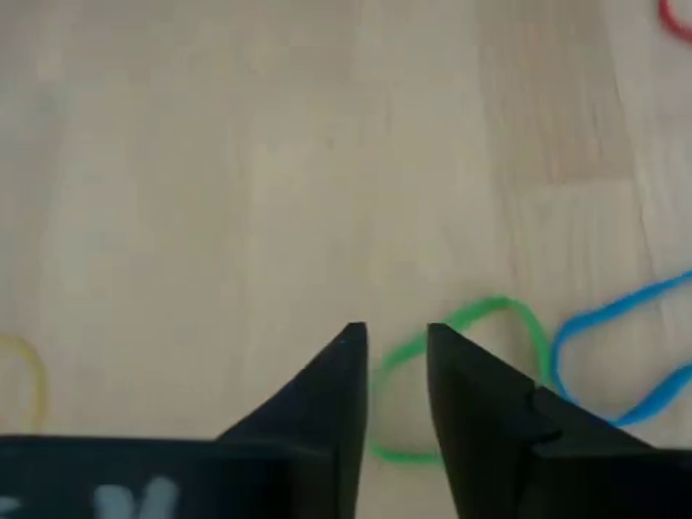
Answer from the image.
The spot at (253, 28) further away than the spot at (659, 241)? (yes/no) Yes
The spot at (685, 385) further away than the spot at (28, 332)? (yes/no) No
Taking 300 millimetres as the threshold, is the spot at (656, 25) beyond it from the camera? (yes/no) No
